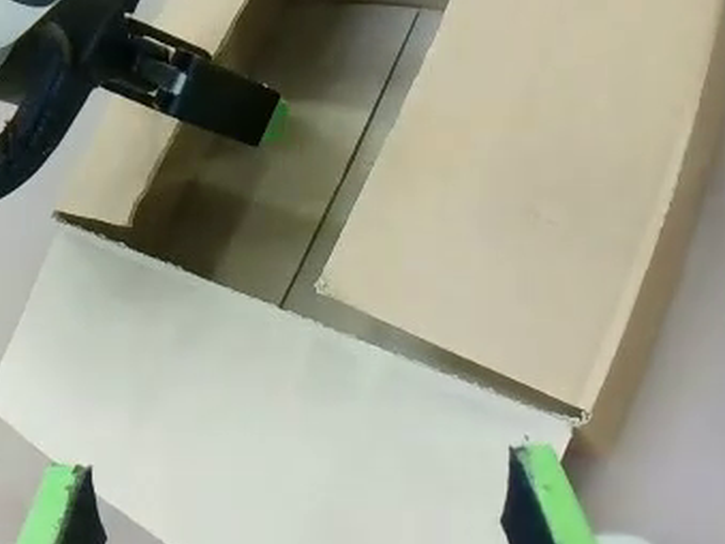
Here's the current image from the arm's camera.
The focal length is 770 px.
| the surface at (97, 262) depth estimate | 441 mm. |
| Distance (the surface at (279, 422), the surface at (105, 517)) | 222 mm. |
| the surface at (311, 140)/the surface at (279, 422) closer to camera | The surface at (279, 422). |
| depth to the surface at (612, 84) | 322 mm. |
| measured depth of the surface at (178, 91) | 297 mm. |
| farther target (the surface at (105, 517), the surface at (642, 363)) | The surface at (105, 517). |
| Distance (the surface at (97, 262), the surface at (311, 140)) | 172 mm. |
